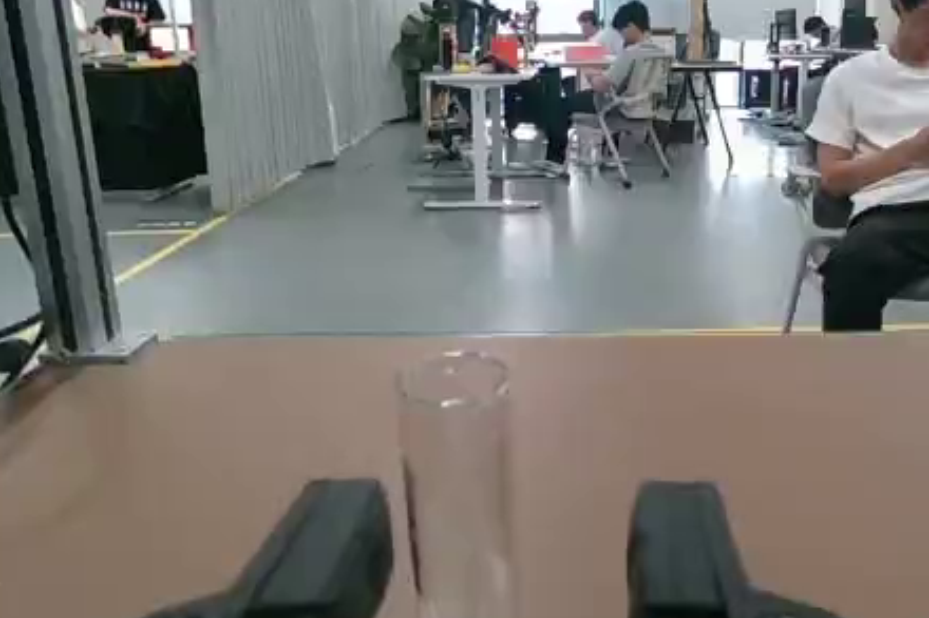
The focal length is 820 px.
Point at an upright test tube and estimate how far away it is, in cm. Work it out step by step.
Location: (459, 541)
Edge pixels: (412, 558), (511, 549)
Span in pixels = √((511 − 412)² + (558 − 549)²) = 99 px
Physical span ≈ 1.7 cm
Depth = focal length × physical span / span in pixels = 820 × 1.7 / 99 = 14.1 cm
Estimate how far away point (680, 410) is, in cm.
51.3
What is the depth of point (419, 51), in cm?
702.1
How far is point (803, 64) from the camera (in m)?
6.31
